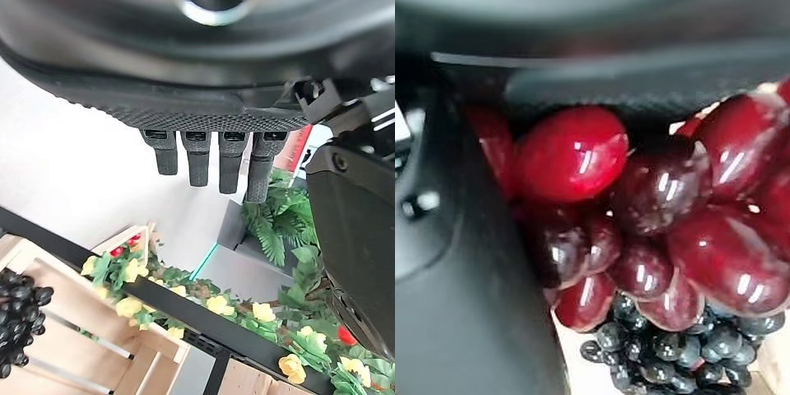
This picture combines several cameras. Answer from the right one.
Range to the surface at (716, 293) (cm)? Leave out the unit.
9.1
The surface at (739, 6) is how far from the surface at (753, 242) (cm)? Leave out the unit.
5.4
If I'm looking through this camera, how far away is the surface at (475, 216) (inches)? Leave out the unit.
2.3
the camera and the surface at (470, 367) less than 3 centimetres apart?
no
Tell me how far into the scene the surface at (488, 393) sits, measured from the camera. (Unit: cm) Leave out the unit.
6.4
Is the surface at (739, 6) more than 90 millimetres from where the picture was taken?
no
